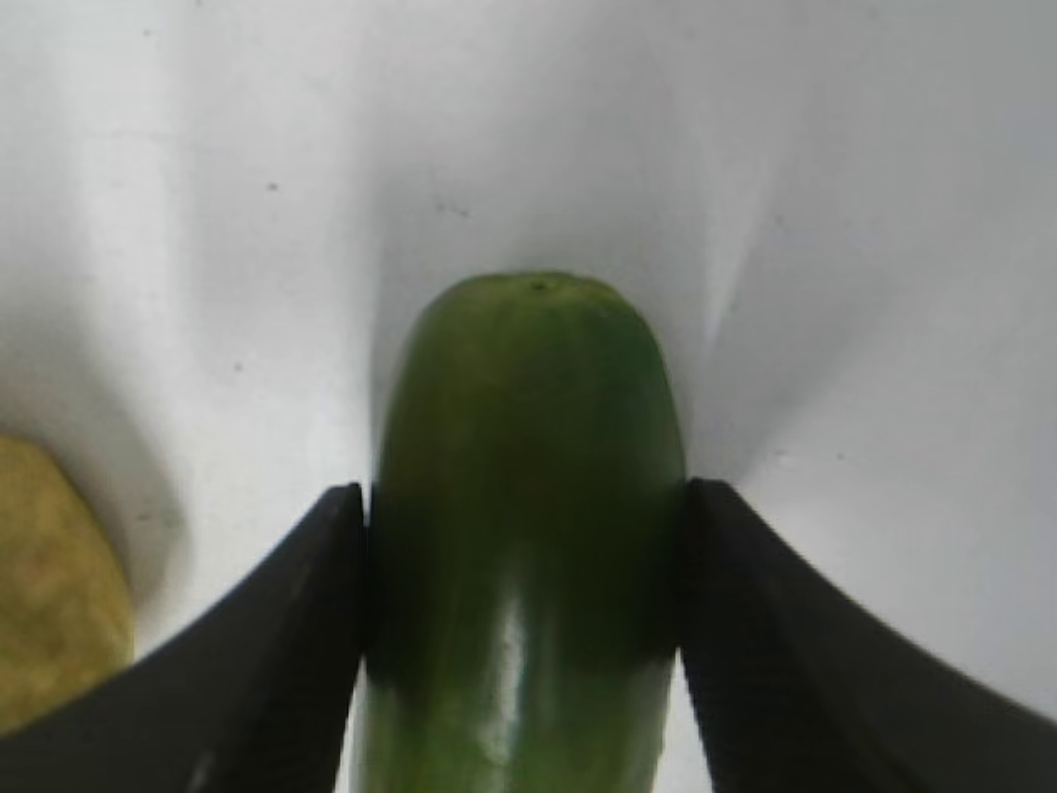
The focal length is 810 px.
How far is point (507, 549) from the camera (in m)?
0.095
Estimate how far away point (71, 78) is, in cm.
12.0
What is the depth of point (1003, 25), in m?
0.102
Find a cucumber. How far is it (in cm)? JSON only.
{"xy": [526, 499], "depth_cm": 9.4}
